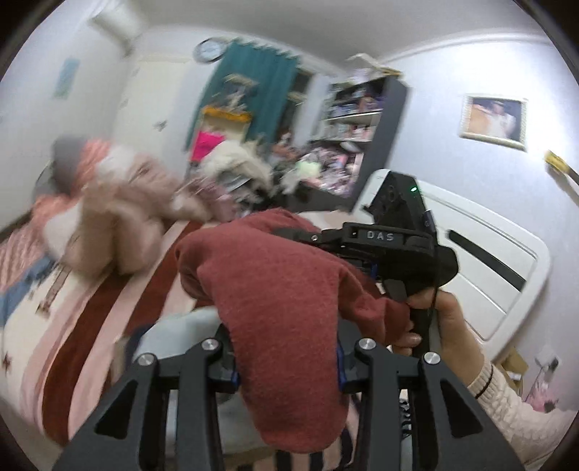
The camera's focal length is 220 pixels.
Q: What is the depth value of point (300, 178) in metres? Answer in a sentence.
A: Point (300, 178) is at a depth of 1.99 meters.
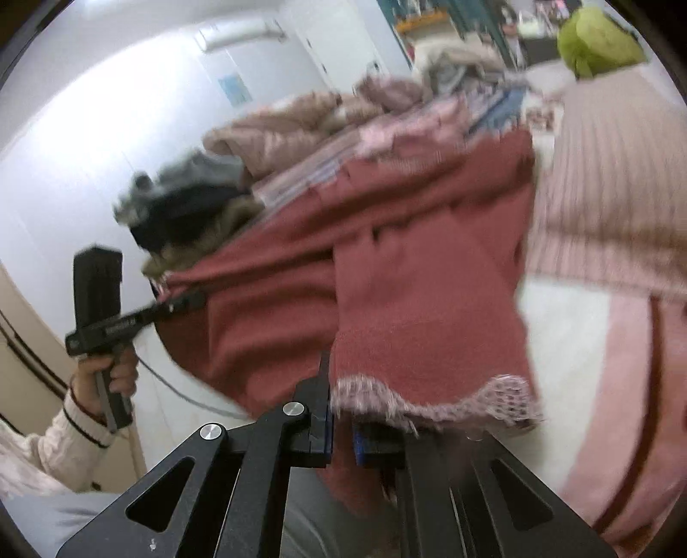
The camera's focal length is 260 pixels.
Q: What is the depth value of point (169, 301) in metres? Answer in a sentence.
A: Point (169, 301) is at a depth of 0.23 meters.
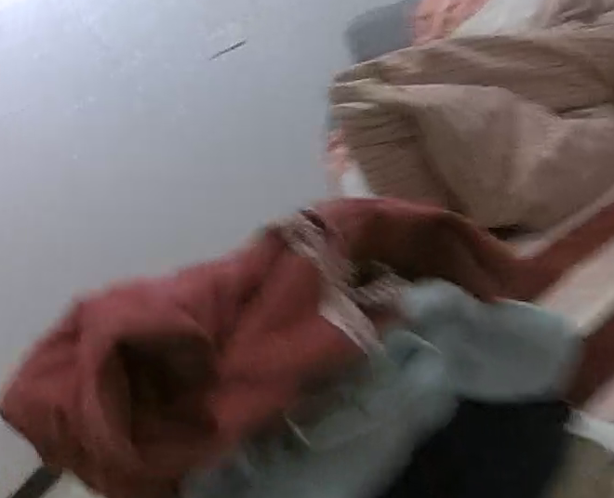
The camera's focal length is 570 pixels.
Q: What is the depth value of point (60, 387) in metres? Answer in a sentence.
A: Point (60, 387) is at a depth of 0.28 meters.
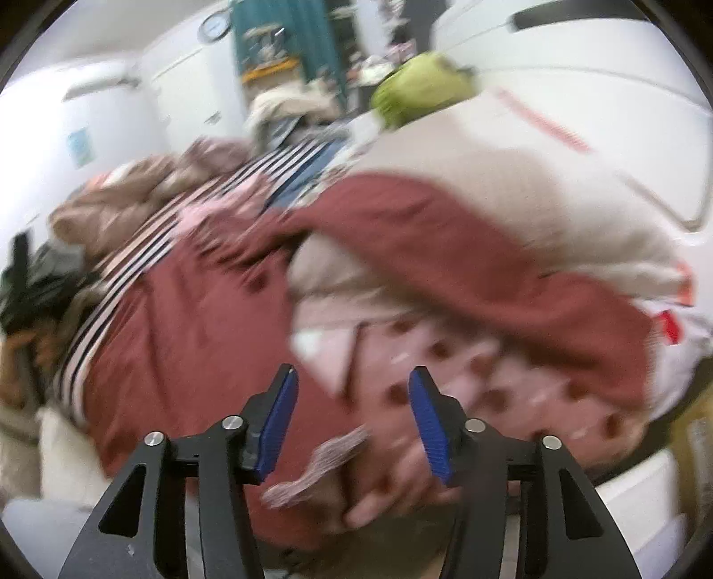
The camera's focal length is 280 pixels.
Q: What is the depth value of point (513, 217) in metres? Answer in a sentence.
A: Point (513, 217) is at a depth of 0.18 meters.
